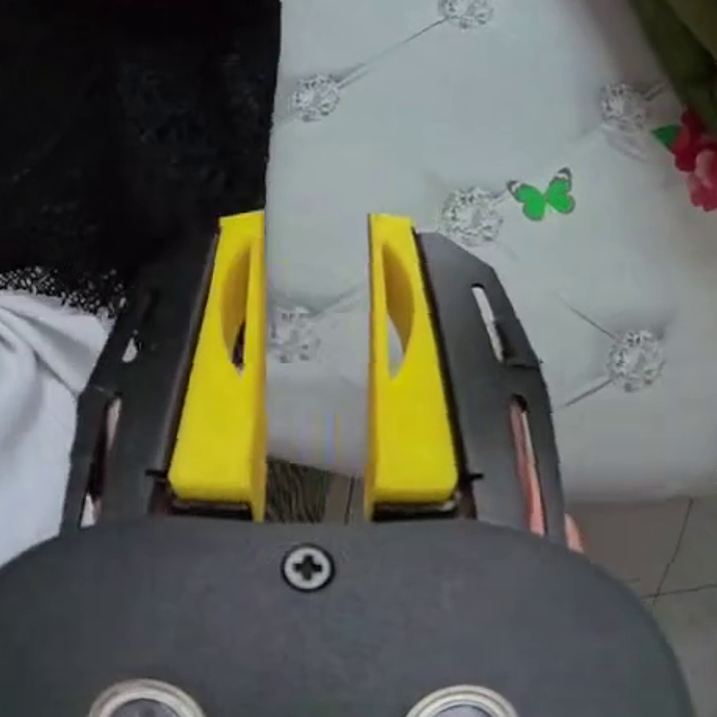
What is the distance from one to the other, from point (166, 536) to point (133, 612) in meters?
0.01

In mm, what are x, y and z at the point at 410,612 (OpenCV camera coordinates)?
(7, 31, 51)

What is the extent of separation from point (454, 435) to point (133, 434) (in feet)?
0.17

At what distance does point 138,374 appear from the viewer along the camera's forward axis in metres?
0.07

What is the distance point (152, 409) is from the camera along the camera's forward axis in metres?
0.07

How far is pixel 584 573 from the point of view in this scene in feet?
0.18

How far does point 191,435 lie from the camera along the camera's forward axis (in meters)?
0.07

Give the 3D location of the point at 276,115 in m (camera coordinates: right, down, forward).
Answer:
(-0.050, -0.151, 0.245)

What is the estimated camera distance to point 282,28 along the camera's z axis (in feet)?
0.78

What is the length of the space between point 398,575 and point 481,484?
0.071 ft

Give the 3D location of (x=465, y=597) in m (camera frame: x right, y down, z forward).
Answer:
(0.014, 0.030, 0.053)

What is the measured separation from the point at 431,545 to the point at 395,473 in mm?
15

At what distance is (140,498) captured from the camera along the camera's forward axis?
0.203 feet

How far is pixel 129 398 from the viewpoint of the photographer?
0.07m

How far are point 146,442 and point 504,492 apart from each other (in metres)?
0.06

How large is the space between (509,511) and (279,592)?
0.04 m

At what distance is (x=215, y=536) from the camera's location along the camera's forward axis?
0.06 m

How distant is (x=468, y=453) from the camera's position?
0.07 m
